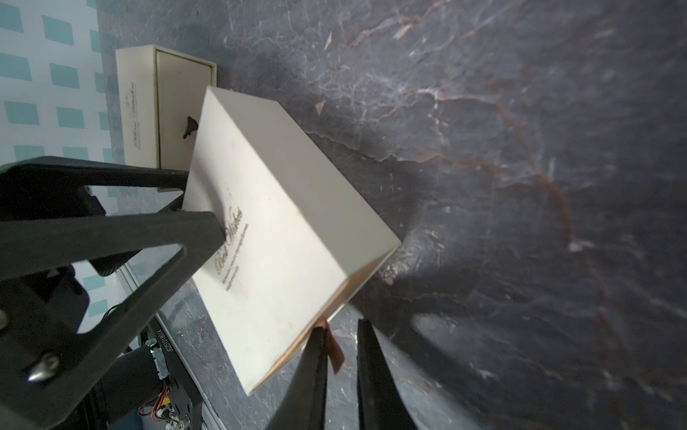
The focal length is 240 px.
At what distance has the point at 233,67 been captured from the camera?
0.162m

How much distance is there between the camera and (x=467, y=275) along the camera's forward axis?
0.298ft

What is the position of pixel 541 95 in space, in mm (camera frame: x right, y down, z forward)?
(62, -32, 73)

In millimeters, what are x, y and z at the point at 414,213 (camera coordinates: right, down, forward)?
(32, 2, 100)

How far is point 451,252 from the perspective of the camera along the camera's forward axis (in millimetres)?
93

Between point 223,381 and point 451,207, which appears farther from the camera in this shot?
point 223,381

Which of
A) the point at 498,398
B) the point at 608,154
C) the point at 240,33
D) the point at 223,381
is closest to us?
the point at 608,154

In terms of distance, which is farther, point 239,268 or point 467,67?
point 239,268

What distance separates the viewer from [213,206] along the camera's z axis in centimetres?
11.9

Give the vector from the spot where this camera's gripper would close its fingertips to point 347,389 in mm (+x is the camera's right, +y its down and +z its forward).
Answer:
(5, 42, 37)

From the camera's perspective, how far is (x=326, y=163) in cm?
11.8

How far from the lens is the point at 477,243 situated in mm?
88

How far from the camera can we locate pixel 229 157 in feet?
0.345

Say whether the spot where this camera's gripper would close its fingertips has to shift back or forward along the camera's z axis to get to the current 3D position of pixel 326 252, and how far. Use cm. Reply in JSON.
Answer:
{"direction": "back", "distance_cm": 1.9}

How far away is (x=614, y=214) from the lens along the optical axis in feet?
0.220

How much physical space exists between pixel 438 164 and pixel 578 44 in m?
0.047

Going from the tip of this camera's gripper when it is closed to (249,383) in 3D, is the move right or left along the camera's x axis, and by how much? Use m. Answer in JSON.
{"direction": "left", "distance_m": 0.042}

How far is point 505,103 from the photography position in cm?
7.9

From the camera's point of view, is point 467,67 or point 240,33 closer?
point 467,67

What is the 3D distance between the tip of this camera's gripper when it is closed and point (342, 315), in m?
0.034

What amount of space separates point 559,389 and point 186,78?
23.7cm

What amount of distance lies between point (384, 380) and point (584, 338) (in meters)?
0.063

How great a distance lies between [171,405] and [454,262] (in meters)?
0.396

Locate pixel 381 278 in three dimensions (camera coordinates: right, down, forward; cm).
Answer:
(2.0, 3.1, 11.3)

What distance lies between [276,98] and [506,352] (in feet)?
0.509

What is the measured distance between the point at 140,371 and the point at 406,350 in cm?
35.0

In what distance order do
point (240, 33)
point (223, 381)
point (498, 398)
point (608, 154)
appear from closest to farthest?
point (608, 154), point (498, 398), point (240, 33), point (223, 381)
